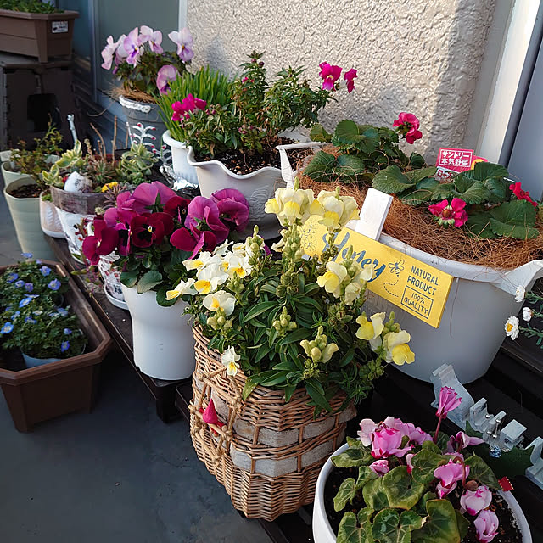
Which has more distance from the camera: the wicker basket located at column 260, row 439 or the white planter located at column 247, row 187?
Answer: the white planter
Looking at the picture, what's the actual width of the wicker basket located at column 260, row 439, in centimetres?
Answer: 19.6 cm
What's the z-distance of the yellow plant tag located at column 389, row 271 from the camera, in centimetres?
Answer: 99.7 cm
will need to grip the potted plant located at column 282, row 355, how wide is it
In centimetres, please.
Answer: 24.3 cm
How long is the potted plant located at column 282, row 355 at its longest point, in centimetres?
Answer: 37.0 cm
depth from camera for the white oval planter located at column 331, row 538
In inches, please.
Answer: 34.0 in
